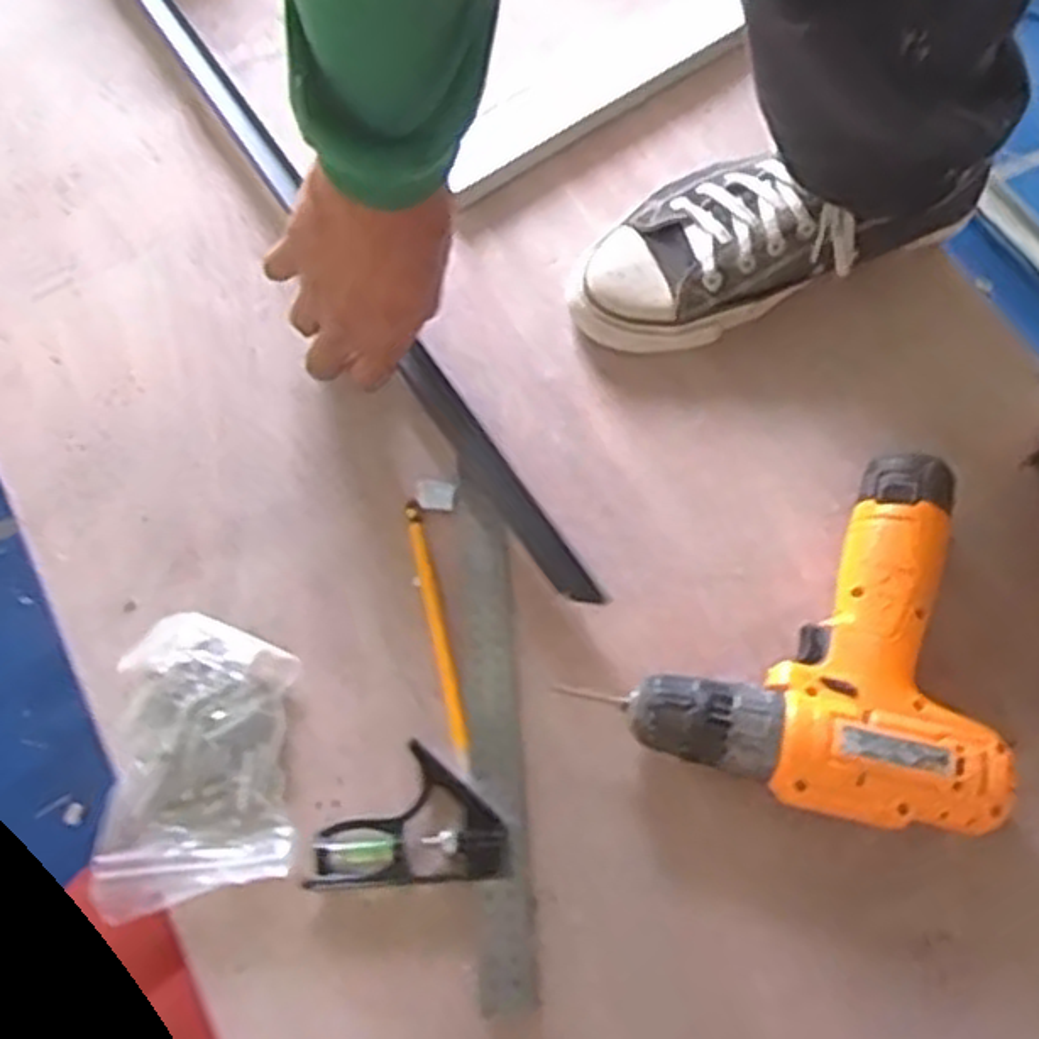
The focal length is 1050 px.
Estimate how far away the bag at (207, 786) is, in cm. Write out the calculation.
Edges: (182, 612), (176, 906)
Actual size across the view ≈ 14.8 cm
Size in the image = sqrt((182 - 176)^2 + (906 - 612)^2) = 294 px
Distance from the camera = focal length * actual size / size in the image = 1050 * 14.8 / 294 = 52.9 cm
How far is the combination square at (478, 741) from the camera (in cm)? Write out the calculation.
Edges: (448, 481), (485, 1018)
Actual size across the view ≈ 27.8 cm
Size in the image = sqrt((485 - 448)^2 + (1018 - 481)^2) = 538 px
Distance from the camera = focal length * actual size / size in the image = 1050 * 27.8 / 538 = 54.3 cm
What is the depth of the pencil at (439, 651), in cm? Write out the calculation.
Edges: (410, 500), (468, 767)
Actual size across the view ≈ 15.0 cm
Size in the image = sqrt((468 - 410)^2 + (767 - 500)^2) = 273 px
Distance from the camera = focal length * actual size / size in the image = 1050 * 15.0 / 273 = 57.7 cm
